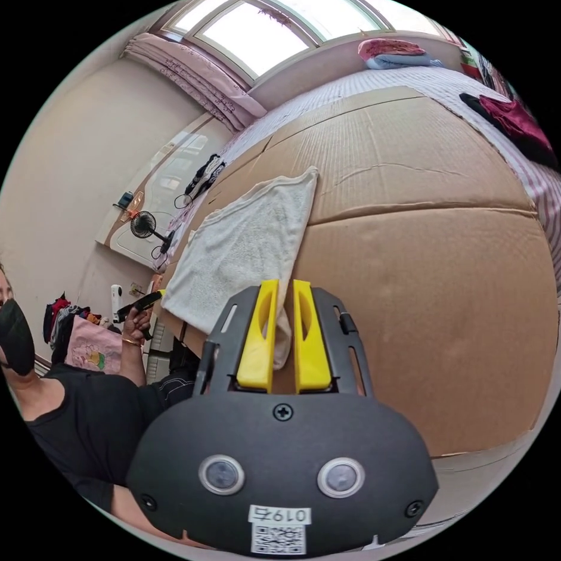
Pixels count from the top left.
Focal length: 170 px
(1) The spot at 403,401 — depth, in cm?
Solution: 12.2
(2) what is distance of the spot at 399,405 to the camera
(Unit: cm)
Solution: 12.3
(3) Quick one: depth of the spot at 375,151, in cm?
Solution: 27.0
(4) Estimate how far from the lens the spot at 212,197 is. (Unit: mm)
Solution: 945
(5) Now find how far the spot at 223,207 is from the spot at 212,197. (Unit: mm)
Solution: 376
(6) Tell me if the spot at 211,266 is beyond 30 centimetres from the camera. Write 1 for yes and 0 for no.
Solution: 1
